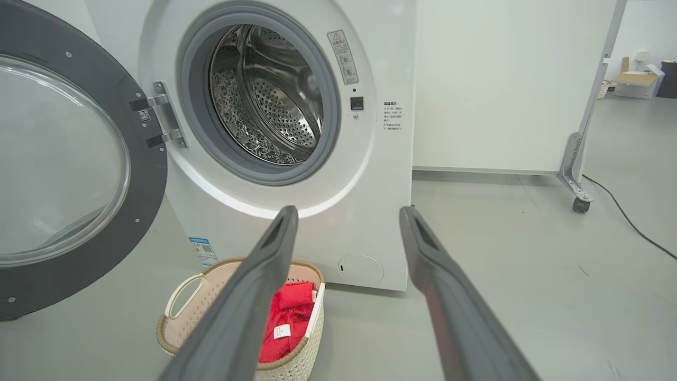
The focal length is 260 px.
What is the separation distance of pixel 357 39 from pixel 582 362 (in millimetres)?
665

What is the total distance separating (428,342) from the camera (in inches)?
19.73

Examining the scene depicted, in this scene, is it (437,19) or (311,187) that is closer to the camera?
(311,187)

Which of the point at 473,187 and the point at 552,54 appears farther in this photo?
the point at 473,187

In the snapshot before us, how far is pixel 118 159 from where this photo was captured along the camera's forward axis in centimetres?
41.8

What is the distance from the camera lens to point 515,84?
0.805 metres

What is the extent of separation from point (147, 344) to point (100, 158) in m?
0.417

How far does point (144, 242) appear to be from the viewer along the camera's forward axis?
879 mm

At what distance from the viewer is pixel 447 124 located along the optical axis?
927mm

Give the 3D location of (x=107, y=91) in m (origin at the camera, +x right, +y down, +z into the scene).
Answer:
(-0.360, -0.157, 0.393)

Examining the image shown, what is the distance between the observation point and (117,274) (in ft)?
2.457

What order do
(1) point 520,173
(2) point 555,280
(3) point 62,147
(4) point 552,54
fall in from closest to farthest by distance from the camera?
1. (3) point 62,147
2. (2) point 555,280
3. (4) point 552,54
4. (1) point 520,173

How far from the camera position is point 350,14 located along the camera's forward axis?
33.5 centimetres

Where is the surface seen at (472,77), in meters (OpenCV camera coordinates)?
(0.437, -0.366, 0.826)

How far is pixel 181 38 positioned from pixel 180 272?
613 mm

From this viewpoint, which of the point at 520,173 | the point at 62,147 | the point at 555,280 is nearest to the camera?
the point at 62,147

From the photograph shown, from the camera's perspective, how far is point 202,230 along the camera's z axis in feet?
2.066

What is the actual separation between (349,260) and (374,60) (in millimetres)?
394

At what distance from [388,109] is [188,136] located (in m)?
0.398

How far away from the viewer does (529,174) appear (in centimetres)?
95.5

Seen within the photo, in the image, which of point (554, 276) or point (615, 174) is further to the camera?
point (615, 174)

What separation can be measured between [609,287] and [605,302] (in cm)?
6.0

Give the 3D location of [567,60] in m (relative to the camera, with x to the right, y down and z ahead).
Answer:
(0.685, -0.387, 0.735)
